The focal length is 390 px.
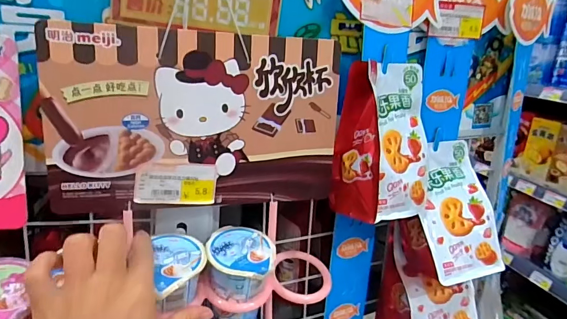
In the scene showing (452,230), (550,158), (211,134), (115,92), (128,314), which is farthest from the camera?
(550,158)

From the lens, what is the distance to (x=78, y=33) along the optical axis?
0.295 meters

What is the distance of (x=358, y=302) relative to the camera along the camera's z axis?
0.488 m

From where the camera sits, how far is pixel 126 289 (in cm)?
28.6

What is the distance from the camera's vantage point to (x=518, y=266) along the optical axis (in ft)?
4.761

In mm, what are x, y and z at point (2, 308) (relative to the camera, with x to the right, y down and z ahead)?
(-222, 117, 313)

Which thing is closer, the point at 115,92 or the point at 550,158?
the point at 115,92

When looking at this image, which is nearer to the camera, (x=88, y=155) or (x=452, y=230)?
(x=88, y=155)

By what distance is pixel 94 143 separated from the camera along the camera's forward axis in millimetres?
321

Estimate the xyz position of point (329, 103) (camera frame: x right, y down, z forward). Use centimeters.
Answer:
(4.4, -5.4, 37.2)

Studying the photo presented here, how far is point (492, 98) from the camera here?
0.502 m

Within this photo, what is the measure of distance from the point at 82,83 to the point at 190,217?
15.7 cm

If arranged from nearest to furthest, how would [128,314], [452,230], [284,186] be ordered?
[128,314]
[284,186]
[452,230]

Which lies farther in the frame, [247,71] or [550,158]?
[550,158]

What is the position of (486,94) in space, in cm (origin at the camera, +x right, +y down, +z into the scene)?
(25.6, -8.3, 49.2)

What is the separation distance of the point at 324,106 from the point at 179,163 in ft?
0.470

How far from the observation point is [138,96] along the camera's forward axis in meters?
0.321

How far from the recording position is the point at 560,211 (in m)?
1.333

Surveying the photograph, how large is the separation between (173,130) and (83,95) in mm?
74

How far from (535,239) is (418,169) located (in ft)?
4.446

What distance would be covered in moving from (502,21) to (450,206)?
0.718 feet

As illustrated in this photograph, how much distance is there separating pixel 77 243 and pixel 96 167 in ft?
0.235

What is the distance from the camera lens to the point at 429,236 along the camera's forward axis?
42.2cm
